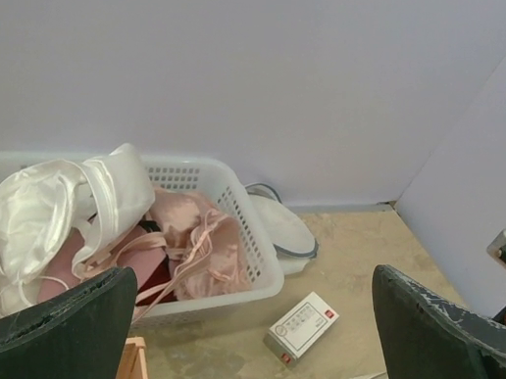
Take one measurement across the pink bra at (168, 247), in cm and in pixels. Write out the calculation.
Actual size ≈ 25.2 cm
Edges: (42, 282), (239, 229)
Size in the image = √((239 - 42)² + (282 - 229)²) = 204 px
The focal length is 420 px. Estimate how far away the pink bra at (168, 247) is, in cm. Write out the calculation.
Depth = focal length × actual size / size in the image = 420 × 25.2 / 204 = 51.9 cm
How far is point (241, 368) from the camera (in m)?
0.552
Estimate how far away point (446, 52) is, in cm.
71.2
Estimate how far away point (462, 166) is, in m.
0.867
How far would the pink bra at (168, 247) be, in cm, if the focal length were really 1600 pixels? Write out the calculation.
Depth = focal length × actual size / size in the image = 1600 × 25.2 / 204 = 197.6 cm
